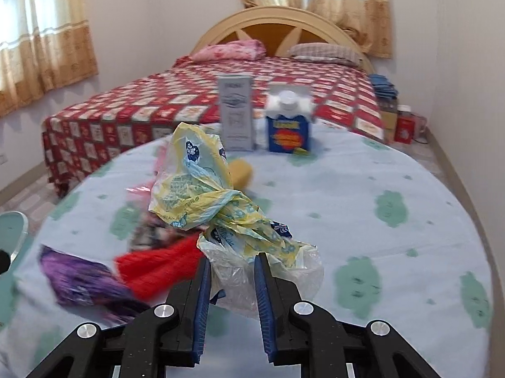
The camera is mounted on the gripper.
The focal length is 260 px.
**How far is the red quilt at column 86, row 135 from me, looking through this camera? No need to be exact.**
100cm

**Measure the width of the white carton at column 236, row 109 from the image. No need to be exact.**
5cm

